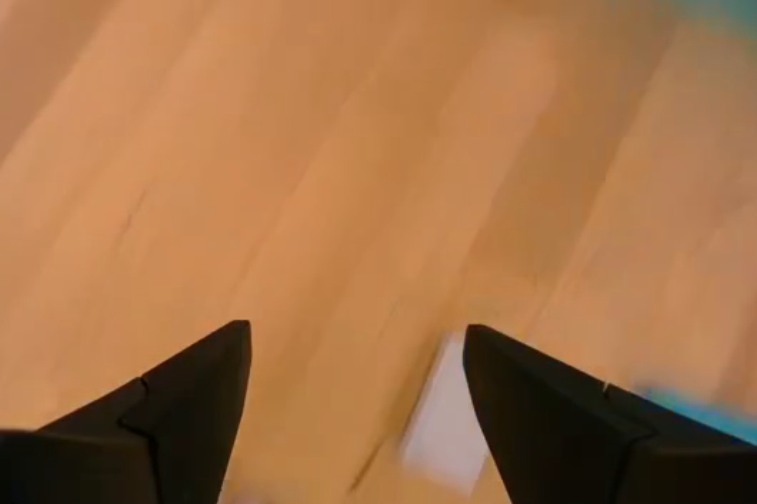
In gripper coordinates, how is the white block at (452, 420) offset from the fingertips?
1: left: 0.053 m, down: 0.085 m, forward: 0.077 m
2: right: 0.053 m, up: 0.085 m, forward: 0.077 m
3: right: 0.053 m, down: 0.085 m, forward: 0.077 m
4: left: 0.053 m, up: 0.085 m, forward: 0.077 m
3: right: 0.053 m, down: 0.085 m, forward: 0.077 m
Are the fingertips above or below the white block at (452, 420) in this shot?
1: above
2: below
1: above
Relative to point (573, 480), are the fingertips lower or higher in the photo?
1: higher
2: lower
1: higher
